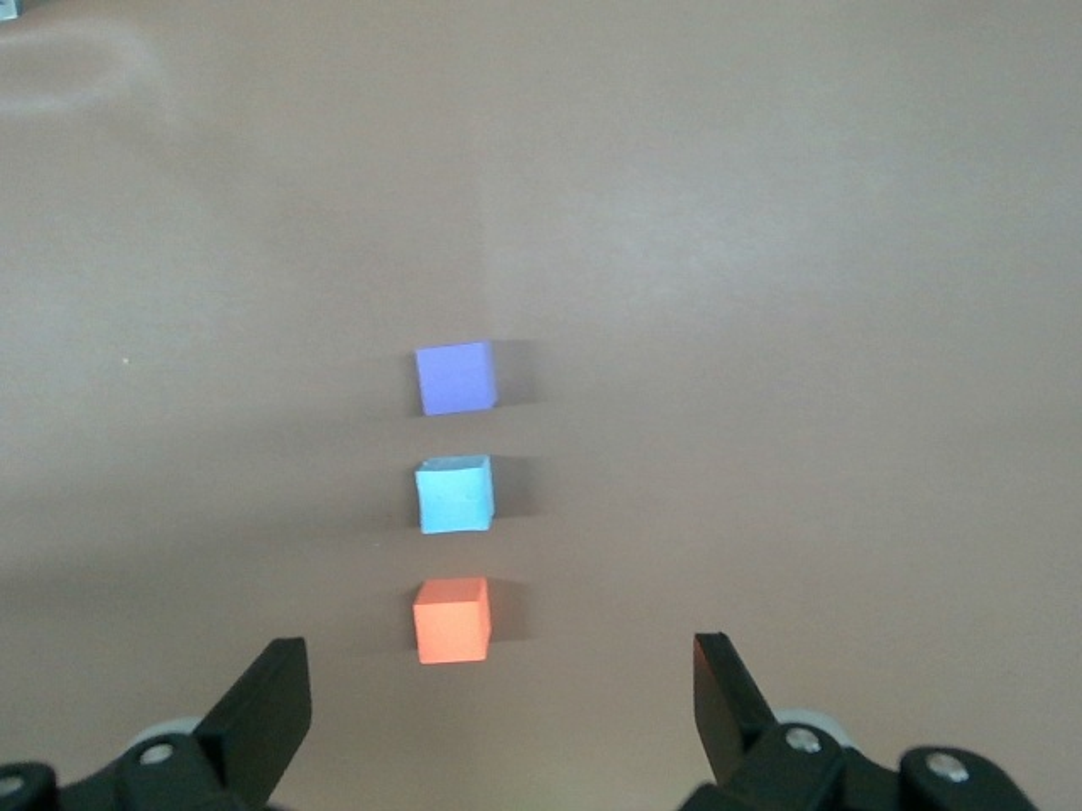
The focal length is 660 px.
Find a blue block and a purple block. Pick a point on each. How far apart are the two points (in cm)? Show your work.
Blue block: pixel (457, 497), depth: about 60.9 cm
Purple block: pixel (457, 372), depth: about 58.6 cm
Offset in the image plane: about 11.5 cm
Depth offset = 60.9 - 58.6 = 2.3 cm
Straight-line distance = sqrt(offset in the image plane^2 + depth offset^2) = sqrt(11.5^2 + 2.3^2) = 11.7 cm
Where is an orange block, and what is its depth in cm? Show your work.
Position in the image: (452, 620)
Edge pixels: (449, 580), (455, 661)
Size in the image = sqrt((455 - 449)^2 + (661 - 580)^2) = 81 px
Real size: about 7.7 cm
Distance = focal length * real size / size in the image = 660 * 7.7 / 81 = 62.7 cm
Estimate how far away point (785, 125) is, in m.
0.595
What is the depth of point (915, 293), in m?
0.613
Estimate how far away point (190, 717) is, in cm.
71.4
